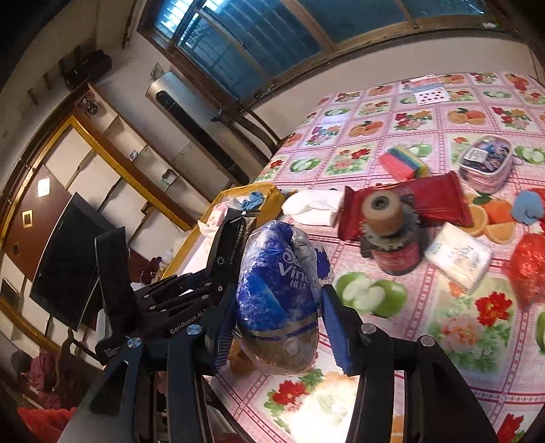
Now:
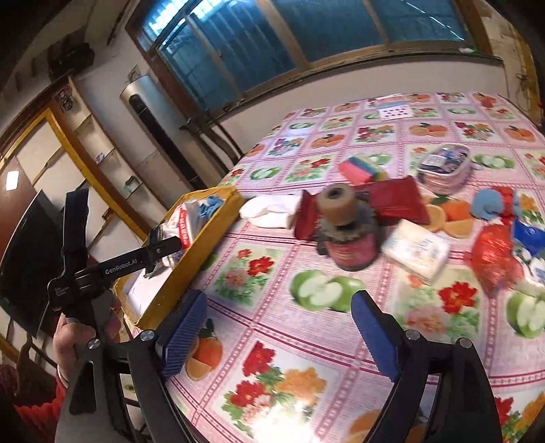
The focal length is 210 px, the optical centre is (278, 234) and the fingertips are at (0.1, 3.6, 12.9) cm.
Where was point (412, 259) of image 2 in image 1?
[453, 266]
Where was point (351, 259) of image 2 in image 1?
[395, 265]
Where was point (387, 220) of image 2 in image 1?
[431, 221]
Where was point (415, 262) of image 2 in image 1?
[456, 271]
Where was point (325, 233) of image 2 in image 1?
[370, 240]
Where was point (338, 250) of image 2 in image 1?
[382, 257]
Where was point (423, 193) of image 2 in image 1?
[466, 191]
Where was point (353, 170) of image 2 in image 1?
[395, 164]
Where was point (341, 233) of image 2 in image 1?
[386, 241]
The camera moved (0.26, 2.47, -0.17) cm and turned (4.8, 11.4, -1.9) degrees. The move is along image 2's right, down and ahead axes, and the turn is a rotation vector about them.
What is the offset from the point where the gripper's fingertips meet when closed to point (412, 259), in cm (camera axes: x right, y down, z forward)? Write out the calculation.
Match in image 1: (453, 266)
Lens distortion: too large to triangulate
Depth ≈ 16.9 cm
Right of the camera ≈ 12.7 cm
Down from the camera ≈ 2.3 cm
Offset = (right, down, depth) − fingertips = (12.7, 2.3, 16.9) − (0.1, 3.6, 12.9) = (12.6, -1.3, 4.0) cm
Is that point where the fingertips would close? no
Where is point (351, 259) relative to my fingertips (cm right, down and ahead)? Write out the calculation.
Match in image 1: (395, 265)
Lens distortion: too large to triangulate
Depth ≈ 19.8 cm
Right of the camera ≈ 7.3 cm
Down from the camera ≈ 2.4 cm
Offset = (right, down, depth) − fingertips = (7.3, 2.4, 19.8) − (0.1, 3.6, 12.9) = (7.2, -1.2, 6.9) cm
Is that point where the fingertips would close? no
